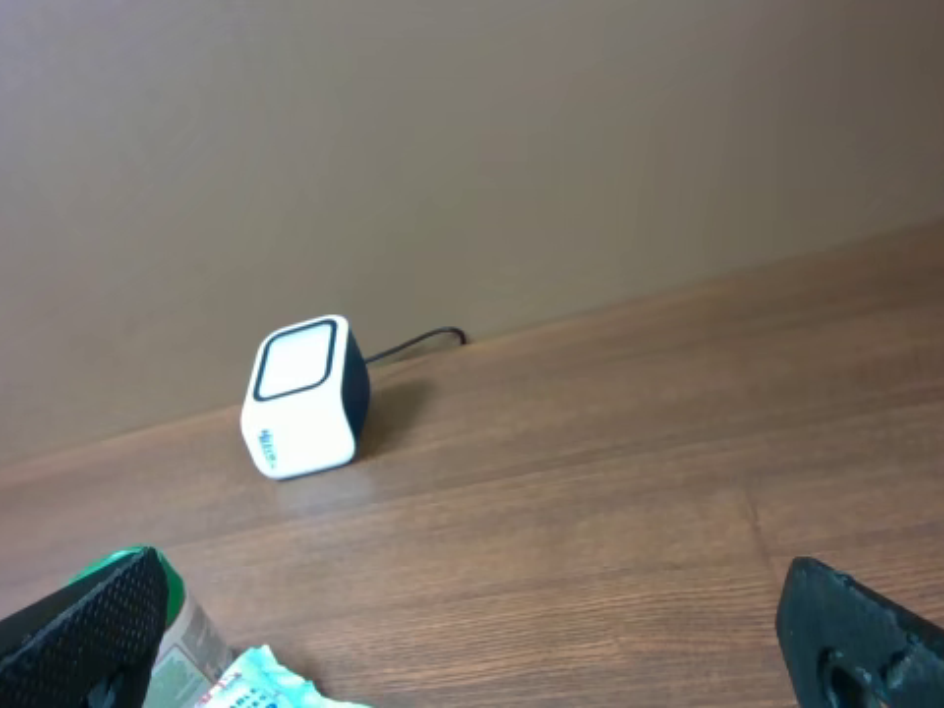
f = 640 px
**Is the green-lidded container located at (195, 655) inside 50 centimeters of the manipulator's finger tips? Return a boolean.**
true

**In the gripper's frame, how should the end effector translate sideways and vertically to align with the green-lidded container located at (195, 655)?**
left 13.9 centimeters, then down 19.8 centimeters

